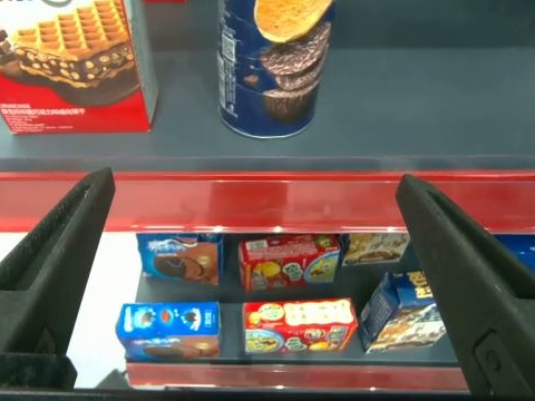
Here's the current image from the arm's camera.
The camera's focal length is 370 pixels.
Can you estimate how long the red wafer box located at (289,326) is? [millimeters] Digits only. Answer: 145
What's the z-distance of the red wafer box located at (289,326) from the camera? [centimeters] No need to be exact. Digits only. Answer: 47
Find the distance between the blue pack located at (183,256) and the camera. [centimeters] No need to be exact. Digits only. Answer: 55
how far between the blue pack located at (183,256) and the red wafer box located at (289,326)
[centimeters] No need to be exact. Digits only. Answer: 19
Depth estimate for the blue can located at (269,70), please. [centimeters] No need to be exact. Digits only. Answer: 20
